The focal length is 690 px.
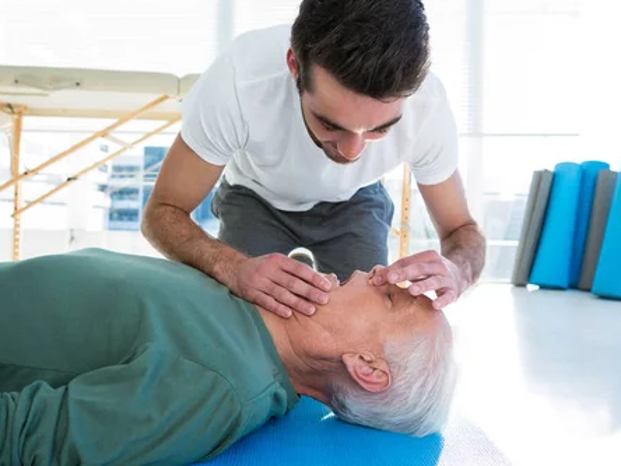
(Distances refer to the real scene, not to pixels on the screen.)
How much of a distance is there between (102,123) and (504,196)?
324cm

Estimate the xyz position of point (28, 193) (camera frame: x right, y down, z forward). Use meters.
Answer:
(-2.46, -0.34, 5.94)

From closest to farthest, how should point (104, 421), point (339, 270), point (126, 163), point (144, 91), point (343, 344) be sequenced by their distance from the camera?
point (104, 421) < point (343, 344) < point (339, 270) < point (144, 91) < point (126, 163)

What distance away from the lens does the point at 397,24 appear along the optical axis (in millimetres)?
1393

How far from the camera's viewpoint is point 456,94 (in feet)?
17.4

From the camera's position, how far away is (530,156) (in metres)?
5.49

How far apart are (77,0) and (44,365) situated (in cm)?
464

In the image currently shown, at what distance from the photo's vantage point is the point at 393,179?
5615mm

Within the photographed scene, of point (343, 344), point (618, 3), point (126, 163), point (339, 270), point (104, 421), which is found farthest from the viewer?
point (126, 163)

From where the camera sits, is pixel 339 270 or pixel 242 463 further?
pixel 339 270

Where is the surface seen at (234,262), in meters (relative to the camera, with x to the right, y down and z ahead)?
(-0.16, 0.06, 1.47)

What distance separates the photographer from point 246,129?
185cm

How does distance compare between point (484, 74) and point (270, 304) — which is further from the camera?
point (484, 74)

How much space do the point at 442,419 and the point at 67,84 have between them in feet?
8.52

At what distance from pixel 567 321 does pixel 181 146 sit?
7.40ft

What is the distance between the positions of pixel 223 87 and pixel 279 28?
305 millimetres

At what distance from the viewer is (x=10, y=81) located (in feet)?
10.6

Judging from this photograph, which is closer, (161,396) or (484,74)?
(161,396)

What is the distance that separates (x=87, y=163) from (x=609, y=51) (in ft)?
13.6

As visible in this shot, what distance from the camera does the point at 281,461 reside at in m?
1.21

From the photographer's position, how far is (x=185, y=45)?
17.1 ft

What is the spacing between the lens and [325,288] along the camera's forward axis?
133 cm

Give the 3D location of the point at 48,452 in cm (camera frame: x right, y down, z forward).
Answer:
(-40, 33, 104)
